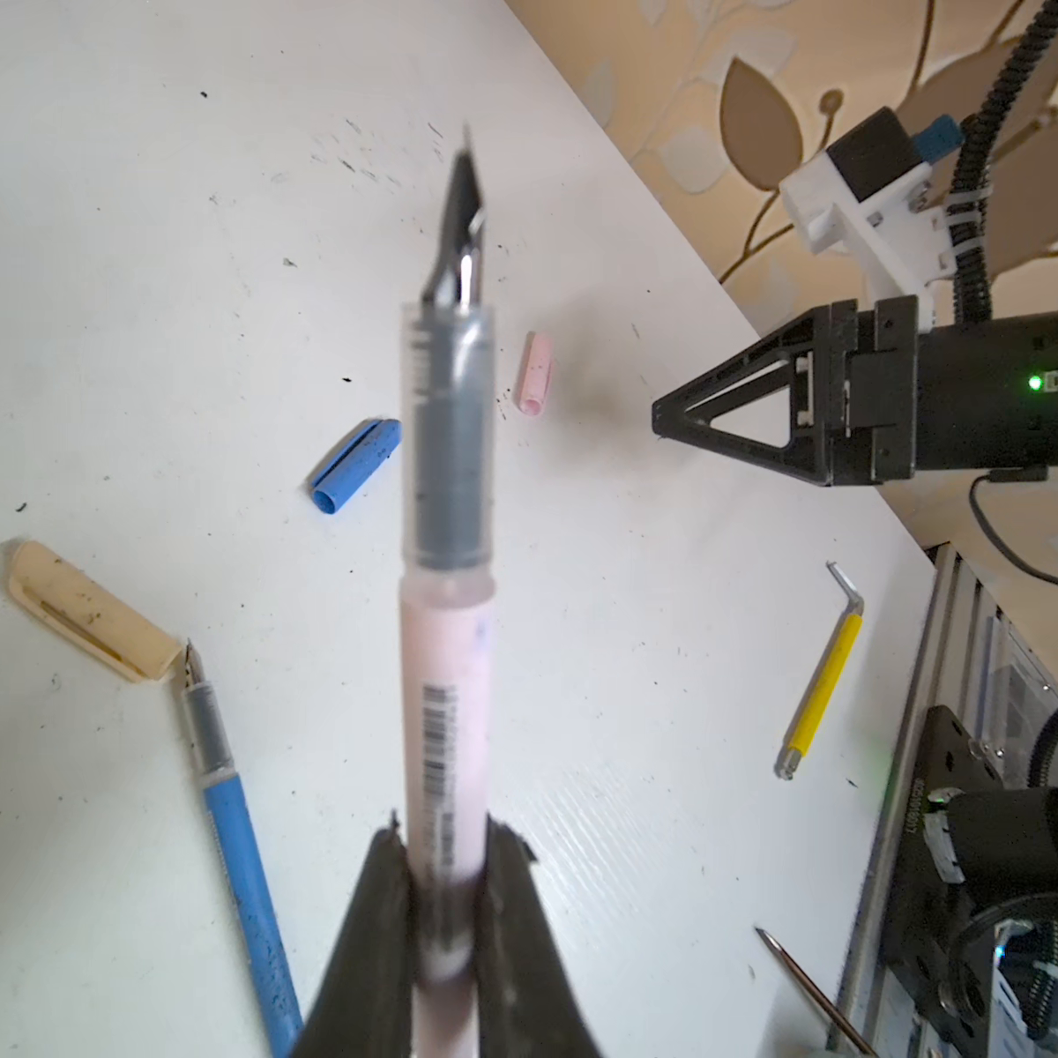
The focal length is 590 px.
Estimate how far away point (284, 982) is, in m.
0.176
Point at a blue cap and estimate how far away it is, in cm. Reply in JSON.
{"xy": [374, 443], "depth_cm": 26.9}
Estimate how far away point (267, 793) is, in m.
0.202
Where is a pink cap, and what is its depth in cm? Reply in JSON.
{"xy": [539, 350], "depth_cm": 37.0}
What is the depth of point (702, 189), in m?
0.582
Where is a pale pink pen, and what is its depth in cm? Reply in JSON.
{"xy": [450, 328], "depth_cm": 6.0}
